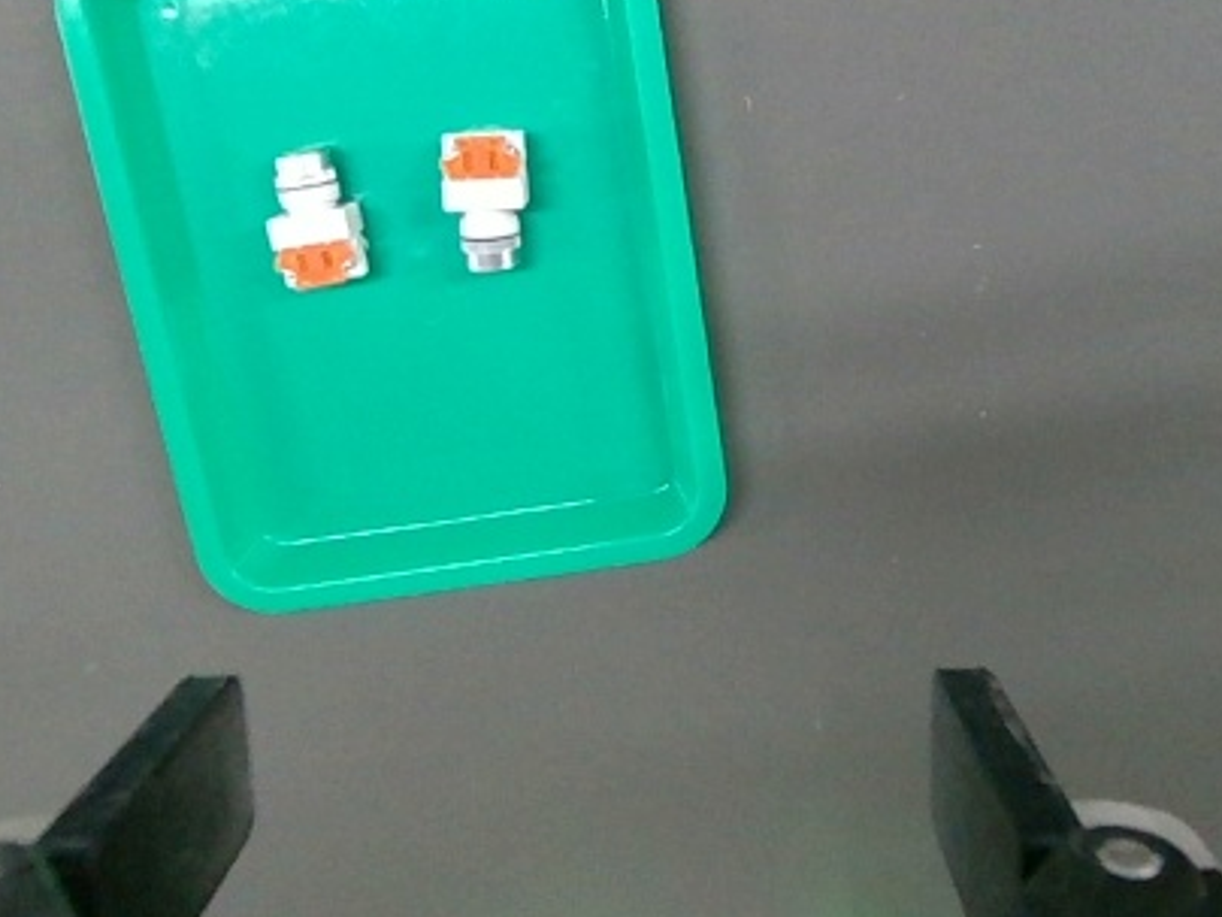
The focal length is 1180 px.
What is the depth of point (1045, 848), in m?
0.113
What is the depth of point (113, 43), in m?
0.528
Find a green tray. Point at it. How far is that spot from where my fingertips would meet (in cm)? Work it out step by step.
Where the fingertips would meet: at (595, 749), depth ≈ 16.4 cm
Green tray: at (421, 428), depth ≈ 58.9 cm
Ahead = object depth - fingertip depth = 58.9 - 16.4 = 42.5 cm
Right of the fingertips ≈ -11.4 cm
Down from the fingertips ≈ -0.1 cm
Straight-line distance = √(ahead² + right² + down²) = √(42.5² + (-11.4)² + (-0.1)²) = 44.0 cm
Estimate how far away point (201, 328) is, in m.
0.566
